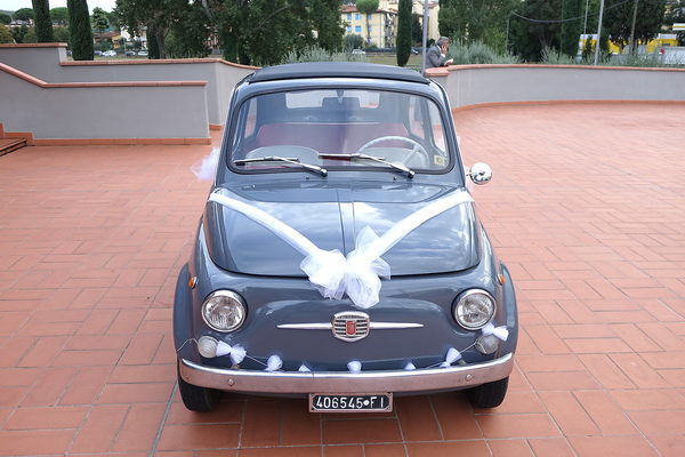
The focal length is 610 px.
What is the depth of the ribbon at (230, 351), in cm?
198.7
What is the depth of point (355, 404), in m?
1.978
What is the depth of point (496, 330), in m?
1.966
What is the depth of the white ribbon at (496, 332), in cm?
199.0
